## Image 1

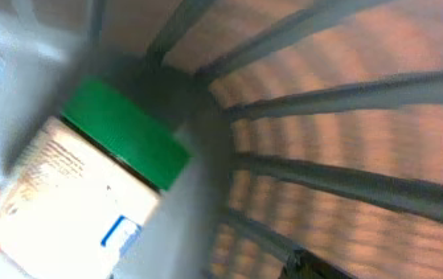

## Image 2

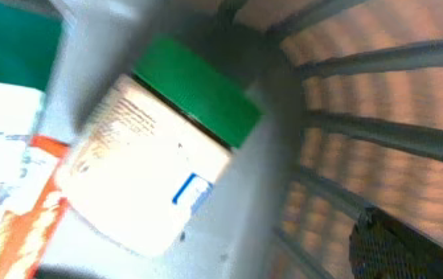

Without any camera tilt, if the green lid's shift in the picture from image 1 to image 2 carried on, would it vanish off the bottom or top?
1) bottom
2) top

2

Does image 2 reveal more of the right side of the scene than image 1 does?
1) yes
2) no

2

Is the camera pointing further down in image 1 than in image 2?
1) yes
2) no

2

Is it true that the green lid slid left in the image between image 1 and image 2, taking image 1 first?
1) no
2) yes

1

